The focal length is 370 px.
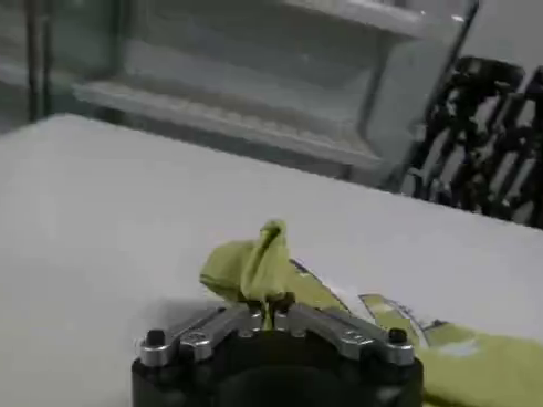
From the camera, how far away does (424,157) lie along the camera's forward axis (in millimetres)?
1322

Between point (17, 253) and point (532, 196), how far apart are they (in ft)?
5.27

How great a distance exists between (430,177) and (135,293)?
116.3 centimetres

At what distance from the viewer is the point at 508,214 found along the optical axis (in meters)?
1.35

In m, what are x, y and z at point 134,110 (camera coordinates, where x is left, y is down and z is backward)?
(0.388, -0.264, -1.003)

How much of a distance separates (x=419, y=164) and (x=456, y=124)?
199 mm

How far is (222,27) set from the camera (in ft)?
4.16

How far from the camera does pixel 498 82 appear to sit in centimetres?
105.8

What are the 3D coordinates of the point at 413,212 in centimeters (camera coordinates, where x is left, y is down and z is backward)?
(-21.4, 1.4, -57.3)

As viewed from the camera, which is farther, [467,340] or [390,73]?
[390,73]

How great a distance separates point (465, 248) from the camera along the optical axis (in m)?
0.51

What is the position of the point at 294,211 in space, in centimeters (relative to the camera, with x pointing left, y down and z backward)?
(-2.8, 1.0, -46.3)

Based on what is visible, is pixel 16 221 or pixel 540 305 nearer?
pixel 16 221

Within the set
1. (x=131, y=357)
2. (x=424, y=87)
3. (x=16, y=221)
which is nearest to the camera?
(x=131, y=357)

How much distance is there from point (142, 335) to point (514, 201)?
5.065 feet

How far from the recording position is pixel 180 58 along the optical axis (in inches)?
51.14

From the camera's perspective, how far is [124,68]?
129.5 centimetres

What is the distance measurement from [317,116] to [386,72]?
0.895 feet

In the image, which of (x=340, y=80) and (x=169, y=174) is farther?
(x=340, y=80)

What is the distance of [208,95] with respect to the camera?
1.26 m

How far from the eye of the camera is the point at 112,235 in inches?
12.32

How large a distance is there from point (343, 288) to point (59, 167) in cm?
33.5

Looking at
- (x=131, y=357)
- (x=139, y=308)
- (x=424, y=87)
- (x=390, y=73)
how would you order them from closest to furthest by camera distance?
(x=131, y=357) < (x=139, y=308) < (x=424, y=87) < (x=390, y=73)
